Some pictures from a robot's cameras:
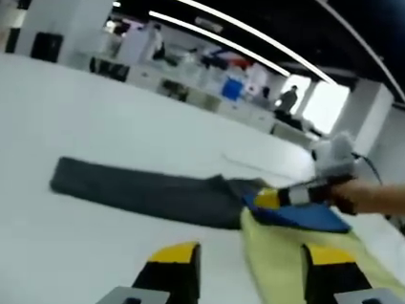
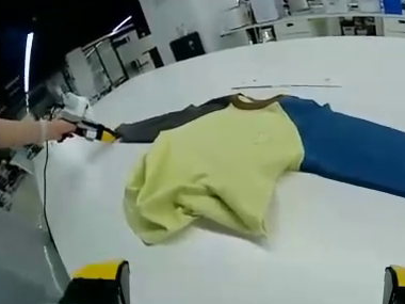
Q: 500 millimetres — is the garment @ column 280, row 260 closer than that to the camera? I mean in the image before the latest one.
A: Yes.
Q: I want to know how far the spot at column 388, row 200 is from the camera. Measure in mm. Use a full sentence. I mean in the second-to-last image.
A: In camera coordinates, the spot at column 388, row 200 has a depth of 217 millimetres.
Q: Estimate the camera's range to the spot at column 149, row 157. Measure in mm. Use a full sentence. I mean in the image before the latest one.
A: The z-distance from the camera to the spot at column 149, row 157 is 420 millimetres.
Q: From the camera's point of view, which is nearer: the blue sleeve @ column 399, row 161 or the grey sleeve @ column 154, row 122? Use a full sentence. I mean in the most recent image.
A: Measured from the camera, the closer of the blue sleeve @ column 399, row 161 and the grey sleeve @ column 154, row 122 is the blue sleeve.
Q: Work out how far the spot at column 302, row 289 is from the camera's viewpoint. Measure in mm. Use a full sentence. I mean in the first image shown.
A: Relative to the camera, the spot at column 302, row 289 sits at a depth of 207 millimetres.
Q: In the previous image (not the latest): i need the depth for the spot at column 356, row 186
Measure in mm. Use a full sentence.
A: The camera sees the spot at column 356, row 186 at a depth of 257 millimetres.
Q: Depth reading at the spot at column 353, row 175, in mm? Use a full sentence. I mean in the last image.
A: Looking through the camera, the spot at column 353, row 175 is about 209 millimetres away.
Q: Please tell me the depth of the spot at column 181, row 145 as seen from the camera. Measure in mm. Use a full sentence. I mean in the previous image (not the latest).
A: The distance from the camera to the spot at column 181, row 145 is 543 millimetres.
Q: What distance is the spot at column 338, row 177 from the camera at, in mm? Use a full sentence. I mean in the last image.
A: From the lens, the spot at column 338, row 177 is about 220 millimetres away.
